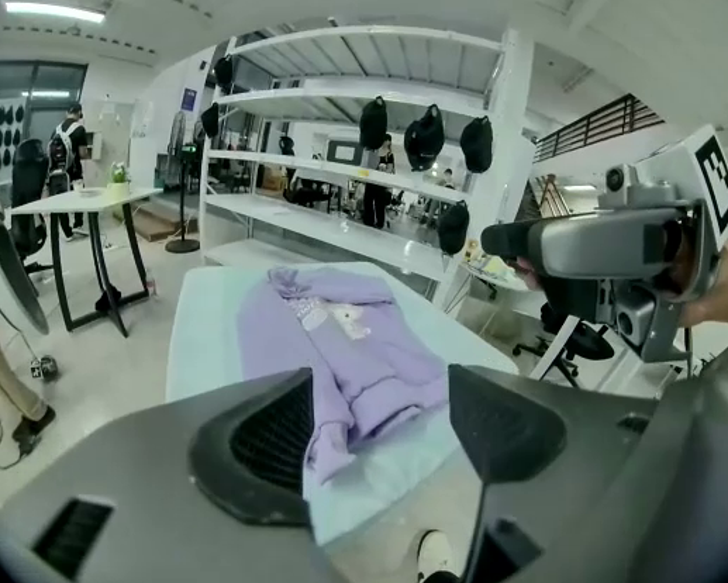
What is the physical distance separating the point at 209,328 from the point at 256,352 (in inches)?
4.41

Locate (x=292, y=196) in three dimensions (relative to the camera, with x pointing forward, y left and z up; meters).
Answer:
(2.351, 0.887, 1.138)

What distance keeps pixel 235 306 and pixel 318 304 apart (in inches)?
7.15

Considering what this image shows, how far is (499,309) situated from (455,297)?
0.539 m

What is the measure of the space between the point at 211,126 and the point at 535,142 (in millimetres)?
7208

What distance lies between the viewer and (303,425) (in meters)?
0.081

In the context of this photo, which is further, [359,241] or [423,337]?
[359,241]

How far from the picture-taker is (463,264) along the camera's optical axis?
1108 millimetres

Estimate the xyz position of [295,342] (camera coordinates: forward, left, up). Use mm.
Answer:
(345, 115, -87)

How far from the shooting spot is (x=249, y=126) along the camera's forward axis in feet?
14.195

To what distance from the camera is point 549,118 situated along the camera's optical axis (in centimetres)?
335.2

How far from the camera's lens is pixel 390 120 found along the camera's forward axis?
1135mm

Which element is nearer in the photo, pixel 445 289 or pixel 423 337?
pixel 423 337

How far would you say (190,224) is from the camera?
226.0 cm

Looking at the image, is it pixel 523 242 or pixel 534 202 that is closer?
pixel 523 242

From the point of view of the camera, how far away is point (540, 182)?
408.2 cm

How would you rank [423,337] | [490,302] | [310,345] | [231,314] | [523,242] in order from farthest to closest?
1. [490,302]
2. [423,337]
3. [231,314]
4. [310,345]
5. [523,242]

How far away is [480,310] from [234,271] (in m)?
1.798

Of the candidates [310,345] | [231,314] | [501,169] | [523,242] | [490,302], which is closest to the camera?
[523,242]

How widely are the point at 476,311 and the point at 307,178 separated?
2311 mm

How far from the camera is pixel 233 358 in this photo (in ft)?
1.015

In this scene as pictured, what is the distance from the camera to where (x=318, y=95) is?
87.0 cm

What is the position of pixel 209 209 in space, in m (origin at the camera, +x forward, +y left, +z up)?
(2.217, 1.961, 0.981)
